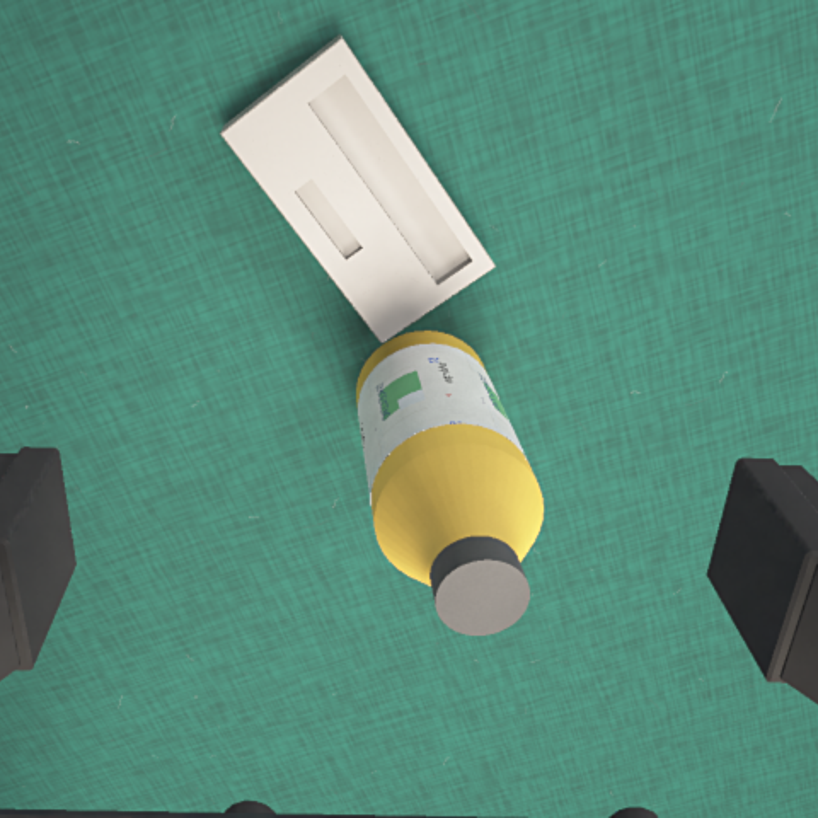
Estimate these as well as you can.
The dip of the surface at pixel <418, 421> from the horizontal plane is 90°.
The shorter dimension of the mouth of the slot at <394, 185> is 0.7 inches.
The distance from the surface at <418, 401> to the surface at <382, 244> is 2.7 inches.
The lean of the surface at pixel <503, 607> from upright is 90°.
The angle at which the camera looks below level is 62°.
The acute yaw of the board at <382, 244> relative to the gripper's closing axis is 53°.
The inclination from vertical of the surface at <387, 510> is 30°.
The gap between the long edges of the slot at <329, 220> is 0.3 inches.
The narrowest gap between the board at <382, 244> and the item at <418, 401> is 0.3 inches.
